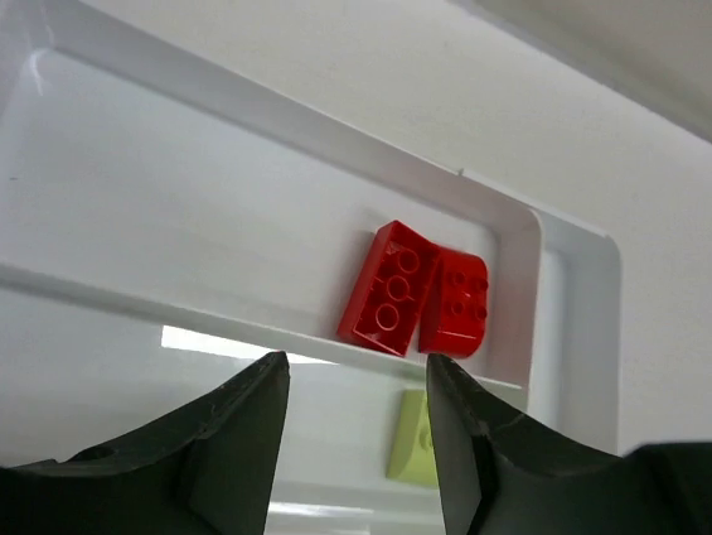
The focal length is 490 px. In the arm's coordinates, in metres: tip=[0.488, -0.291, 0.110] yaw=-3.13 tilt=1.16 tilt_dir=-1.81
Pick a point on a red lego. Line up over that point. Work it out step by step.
Red lego: at (390, 290)
Spot straight below the gripper: (269, 380)
Gap right in the picture ≈ 0.053 m
Gap up in the picture ≈ 0.044 m
Picture right, in the arm's axes = (cos(yaw), sin(yaw)) = (cos(-3.13), sin(-3.13)) = (-1.000, -0.012)
Picture up, in the arm's axes = (-sin(yaw), cos(yaw)) = (0.012, -1.000)
Move = gap right × picture right + gap up × picture up = 0.053 × (-1.000, -0.012) + 0.044 × (0.012, -1.000) = (-0.052, -0.045) m
Target = tip + move = (0.488, -0.291) + (-0.052, -0.045) = (0.436, -0.336) m
Length of the move = √((-0.052)² + (-0.045)²) = 0.069 m
Lined up already (within 0.02 m)? 0.069 ≥ 0.02, so no
